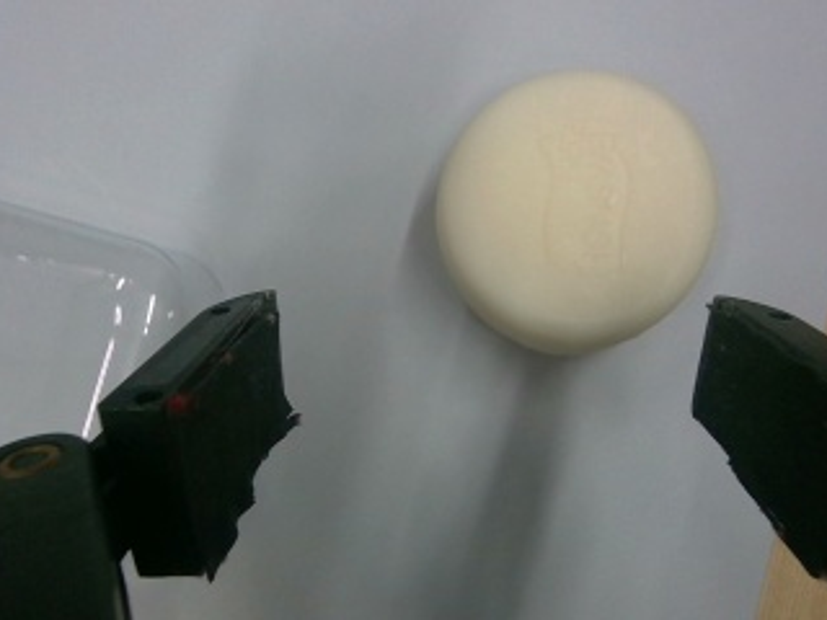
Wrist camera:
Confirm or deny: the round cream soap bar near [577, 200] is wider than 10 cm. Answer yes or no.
no

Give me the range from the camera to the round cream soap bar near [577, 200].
Estimated at 0.12 m.

